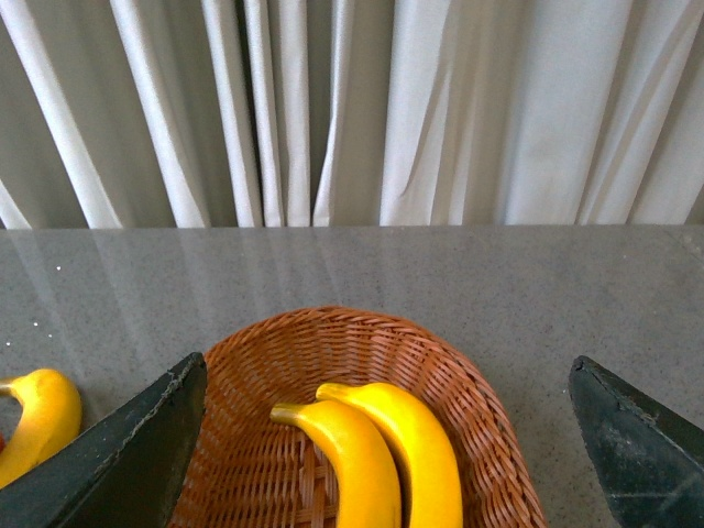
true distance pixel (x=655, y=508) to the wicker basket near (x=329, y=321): 0.30m.
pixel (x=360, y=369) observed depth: 0.37m.
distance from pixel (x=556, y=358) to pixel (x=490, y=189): 0.28m.
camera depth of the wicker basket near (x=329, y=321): 0.36m.
